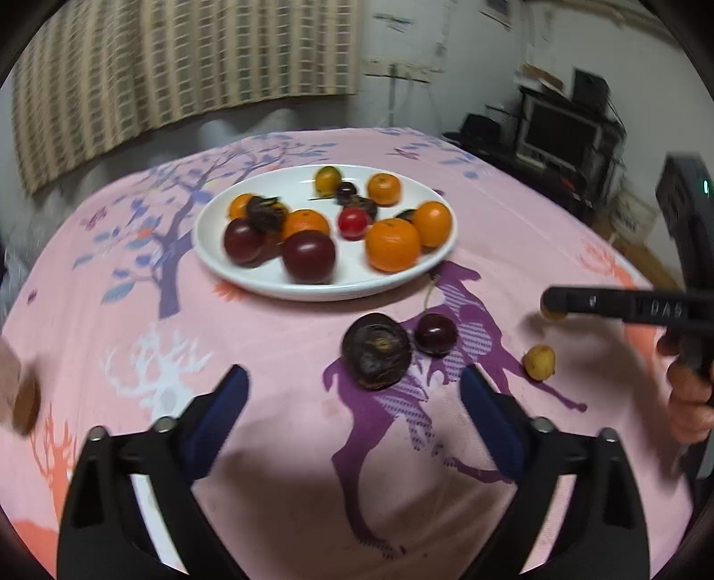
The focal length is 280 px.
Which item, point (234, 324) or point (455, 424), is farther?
point (234, 324)

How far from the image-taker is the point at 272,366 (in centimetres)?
16.5

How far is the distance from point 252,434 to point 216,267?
0.116 m

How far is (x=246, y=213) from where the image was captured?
19.8 centimetres

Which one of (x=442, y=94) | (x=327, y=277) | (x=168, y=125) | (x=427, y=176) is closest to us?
(x=327, y=277)

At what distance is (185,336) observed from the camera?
17.5 cm

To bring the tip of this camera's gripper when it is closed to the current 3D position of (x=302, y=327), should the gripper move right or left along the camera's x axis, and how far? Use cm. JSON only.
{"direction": "left", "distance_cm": 3.4}

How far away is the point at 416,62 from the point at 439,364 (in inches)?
52.96

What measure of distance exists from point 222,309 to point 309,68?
90.9 centimetres

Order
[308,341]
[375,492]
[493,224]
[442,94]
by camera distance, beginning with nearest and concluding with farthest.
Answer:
[375,492] → [308,341] → [493,224] → [442,94]

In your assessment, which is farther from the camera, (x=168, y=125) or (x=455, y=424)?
(x=168, y=125)

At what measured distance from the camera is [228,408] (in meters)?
0.086

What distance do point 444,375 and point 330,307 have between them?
0.301ft

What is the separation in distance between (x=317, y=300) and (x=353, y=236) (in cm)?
9.5

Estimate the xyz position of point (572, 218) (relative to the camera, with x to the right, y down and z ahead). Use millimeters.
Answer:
(369, -127, 339)

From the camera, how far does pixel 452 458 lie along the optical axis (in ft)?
0.412

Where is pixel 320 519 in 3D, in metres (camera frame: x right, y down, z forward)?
(-0.016, 0.112, 0.101)

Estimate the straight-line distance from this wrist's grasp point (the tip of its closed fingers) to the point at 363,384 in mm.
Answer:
27

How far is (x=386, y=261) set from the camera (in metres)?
0.208

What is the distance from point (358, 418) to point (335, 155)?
1.538 ft

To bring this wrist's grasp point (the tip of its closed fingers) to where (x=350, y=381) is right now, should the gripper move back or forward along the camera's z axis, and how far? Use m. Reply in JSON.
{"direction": "forward", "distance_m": 0.032}

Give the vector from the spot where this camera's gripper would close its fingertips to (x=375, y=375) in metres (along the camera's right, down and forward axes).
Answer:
(0.012, 0.011, 0.017)

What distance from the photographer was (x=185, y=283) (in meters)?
0.209

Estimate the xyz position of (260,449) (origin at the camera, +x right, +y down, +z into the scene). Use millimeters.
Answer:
(-51, 85, 128)

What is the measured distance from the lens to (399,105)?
102.8cm

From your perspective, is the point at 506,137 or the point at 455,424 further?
the point at 506,137

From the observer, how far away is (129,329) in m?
0.174
